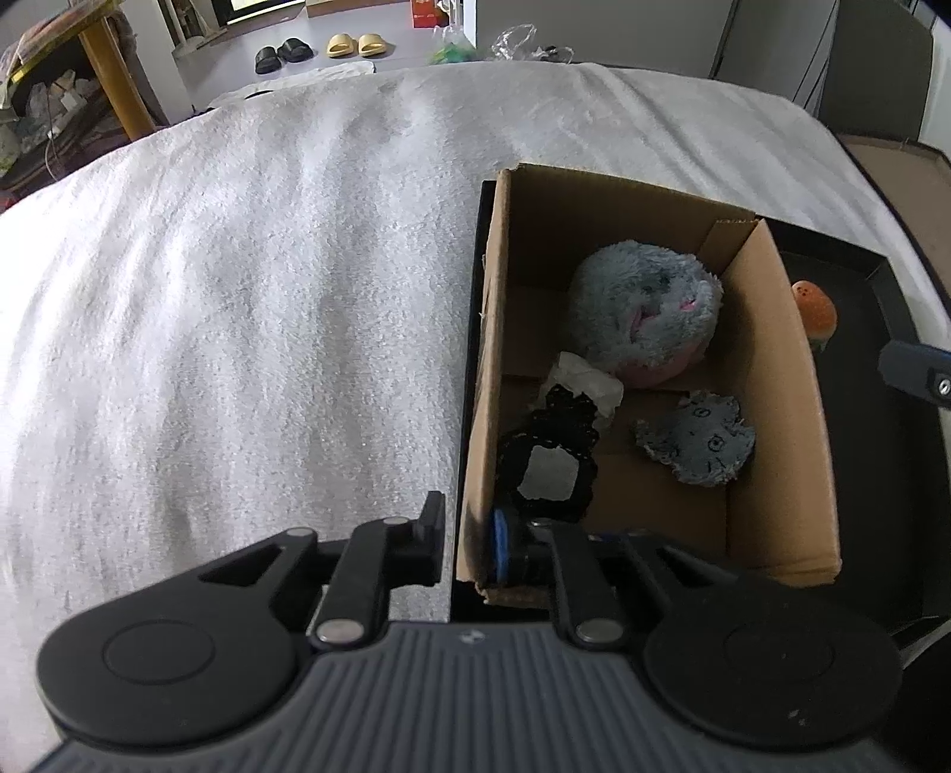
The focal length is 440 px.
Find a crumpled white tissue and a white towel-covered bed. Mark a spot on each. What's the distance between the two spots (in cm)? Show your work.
Crumpled white tissue: at (585, 380), depth ≈ 19.6 cm
White towel-covered bed: at (238, 309), depth ≈ 27.3 cm
Offset in the image plane ≈ 22.0 cm
Depth offset = 27.3 - 19.6 = 7.7 cm
Total distance = √(offset in the image plane² + depth offset²) = √(22.0² + 7.7²) = 23.3 cm
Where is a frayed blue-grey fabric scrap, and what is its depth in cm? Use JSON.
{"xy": [698, 442], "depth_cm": 19.4}
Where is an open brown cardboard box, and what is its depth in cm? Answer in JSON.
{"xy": [772, 380], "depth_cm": 17.4}
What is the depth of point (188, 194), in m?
0.341
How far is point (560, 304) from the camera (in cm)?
25.0
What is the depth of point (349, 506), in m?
0.215
